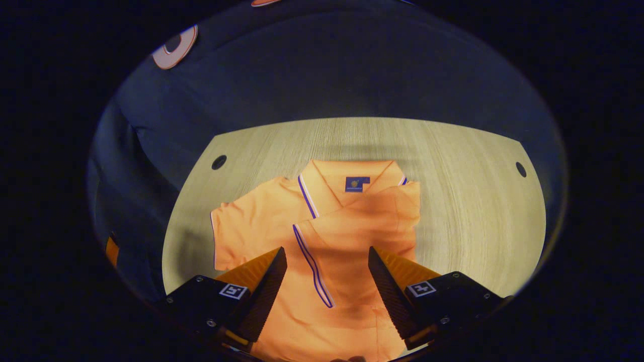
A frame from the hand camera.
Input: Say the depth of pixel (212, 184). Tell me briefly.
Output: Somewhere near 12.8 inches.
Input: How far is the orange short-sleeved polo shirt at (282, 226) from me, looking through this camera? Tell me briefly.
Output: Its depth is about 9.2 inches.
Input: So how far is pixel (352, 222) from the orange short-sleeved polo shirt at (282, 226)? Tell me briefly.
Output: Around 4.2 inches.
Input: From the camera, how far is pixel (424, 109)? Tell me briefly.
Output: The camera is 10.7 inches from pixel (424, 109).
